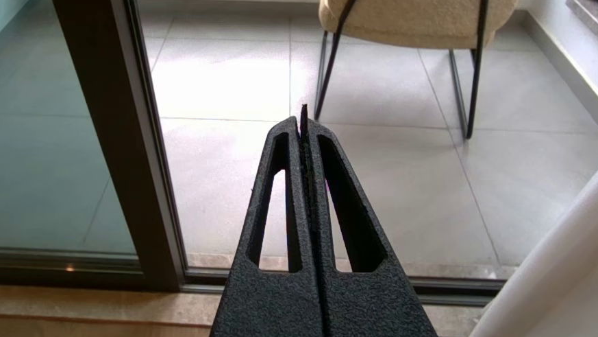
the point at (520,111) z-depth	1.83 m.
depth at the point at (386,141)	1.67 m.
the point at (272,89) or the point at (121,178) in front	The point at (121,178).
